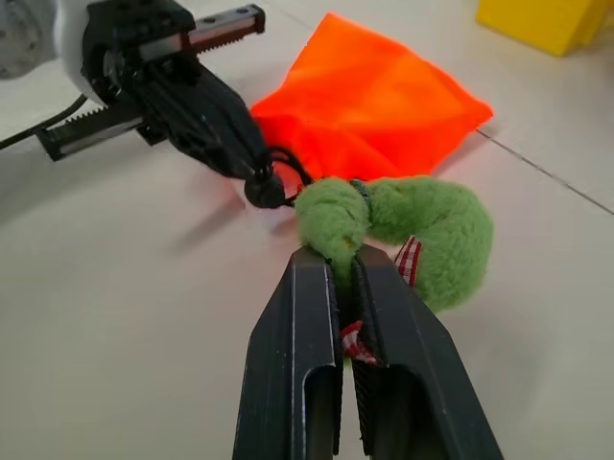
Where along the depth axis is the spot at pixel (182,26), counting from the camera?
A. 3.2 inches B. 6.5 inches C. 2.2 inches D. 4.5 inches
B
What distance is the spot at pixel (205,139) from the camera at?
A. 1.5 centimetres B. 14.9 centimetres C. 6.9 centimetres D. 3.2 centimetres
B
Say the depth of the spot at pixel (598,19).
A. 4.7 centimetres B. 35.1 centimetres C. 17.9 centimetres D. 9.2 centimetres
B
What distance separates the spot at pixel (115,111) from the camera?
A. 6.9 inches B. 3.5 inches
A
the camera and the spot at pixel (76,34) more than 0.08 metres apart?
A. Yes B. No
A
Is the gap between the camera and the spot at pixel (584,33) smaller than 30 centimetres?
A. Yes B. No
B
